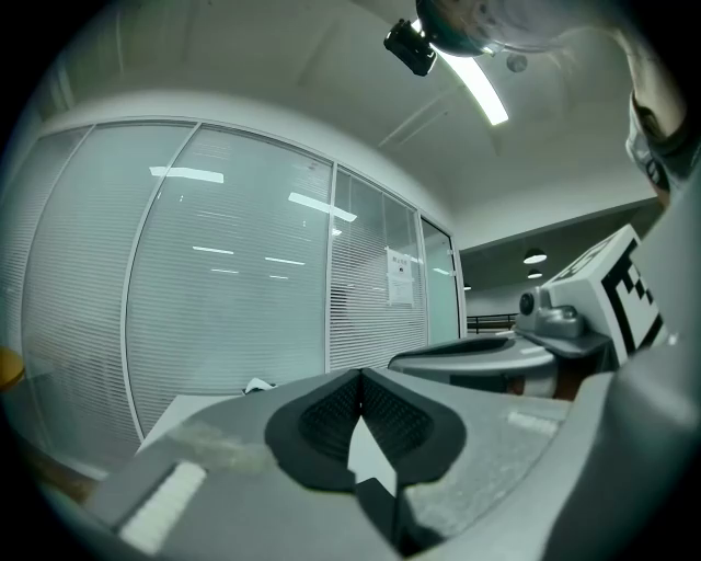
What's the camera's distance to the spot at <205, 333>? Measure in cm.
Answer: 59.3 cm.
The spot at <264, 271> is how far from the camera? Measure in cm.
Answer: 78.2 cm.
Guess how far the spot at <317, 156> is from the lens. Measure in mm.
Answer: 1029 mm.
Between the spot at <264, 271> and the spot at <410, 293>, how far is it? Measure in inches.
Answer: 43.5 in.
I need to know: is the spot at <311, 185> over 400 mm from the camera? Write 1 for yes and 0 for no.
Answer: 1
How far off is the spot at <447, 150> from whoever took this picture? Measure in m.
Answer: 1.773 m.
